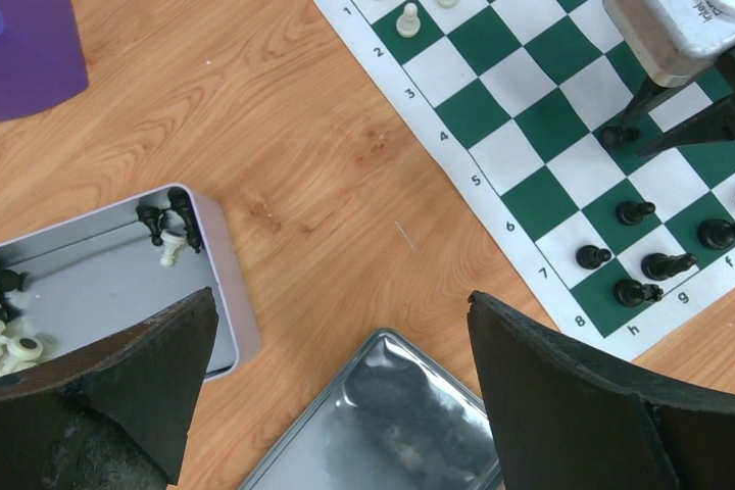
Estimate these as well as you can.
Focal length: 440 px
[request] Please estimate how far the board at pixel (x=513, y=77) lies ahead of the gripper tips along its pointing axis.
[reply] 19.5 centimeters.
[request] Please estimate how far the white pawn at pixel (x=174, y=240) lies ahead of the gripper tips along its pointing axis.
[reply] 10.5 centimeters.
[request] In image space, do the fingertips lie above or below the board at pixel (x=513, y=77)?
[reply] The fingertips appear below the board at pixel (x=513, y=77) in the image.
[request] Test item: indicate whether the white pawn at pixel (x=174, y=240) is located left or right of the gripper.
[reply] Left, judging by the image.
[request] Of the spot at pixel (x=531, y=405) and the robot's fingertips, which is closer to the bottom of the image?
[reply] The spot at pixel (x=531, y=405) is nearer the bottom of the image than the robot's fingertips.
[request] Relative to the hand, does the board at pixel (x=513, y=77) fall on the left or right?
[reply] Looks like right.
